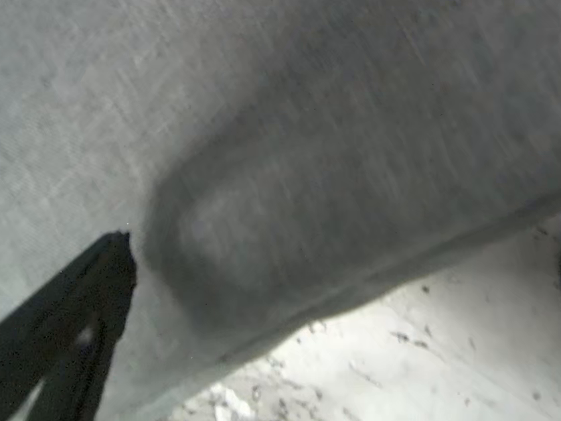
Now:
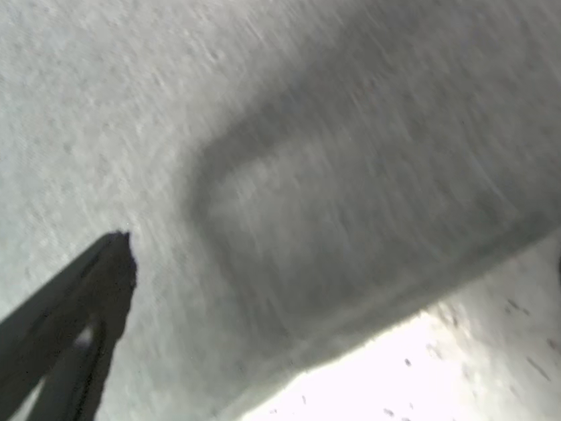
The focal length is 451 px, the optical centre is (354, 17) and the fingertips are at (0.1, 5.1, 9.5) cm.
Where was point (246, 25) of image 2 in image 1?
out of view
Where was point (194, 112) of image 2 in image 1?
[210, 44]
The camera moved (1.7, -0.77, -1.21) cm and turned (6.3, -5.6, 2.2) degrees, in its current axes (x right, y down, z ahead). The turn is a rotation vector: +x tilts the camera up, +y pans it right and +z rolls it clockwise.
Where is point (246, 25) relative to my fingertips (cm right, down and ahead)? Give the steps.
Match in image 1: out of view, so can't triangulate
Depth by eye ≈ 10.7 cm
Right of the camera = (x − centre x) × depth / focal length = (246 − 354) × 10.7 / 451 = -2.6 cm
Down from the camera = (y − centre y) × depth / focal length = (25 − 17) × 10.7 / 451 = 0.2 cm
From the fingertips = (right, down, depth) − fingertips = (-2.6, 0.2, 10.7) − (0.1, 5.1, 9.5) = (-2.7, -4.9, 1.2) cm
Between the fingers? no
